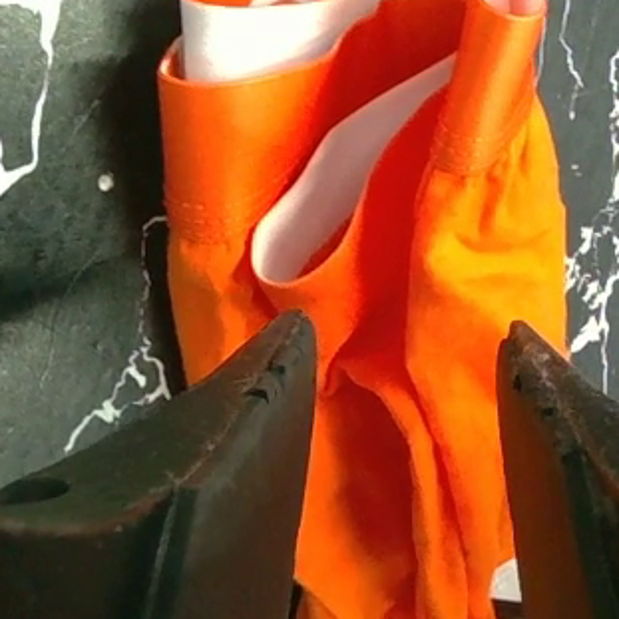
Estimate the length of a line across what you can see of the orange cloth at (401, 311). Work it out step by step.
True size ≈ 7.9 cm
Endpoints: (176, 329), (563, 299)
Size in pixels = √((563 - 176)² + (329 - 299)²) = 388 px
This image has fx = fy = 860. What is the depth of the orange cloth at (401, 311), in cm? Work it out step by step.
Depth = focal length · true size / size in pixels = 860 · 7.9 / 388 = 17.5 cm
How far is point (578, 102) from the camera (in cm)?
26.5
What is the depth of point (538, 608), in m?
0.099
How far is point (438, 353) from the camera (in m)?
0.165
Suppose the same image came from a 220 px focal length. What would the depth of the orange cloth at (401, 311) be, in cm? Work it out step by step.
Depth = focal length · true size / size in pixels = 220 · 7.9 / 388 = 4.5 cm
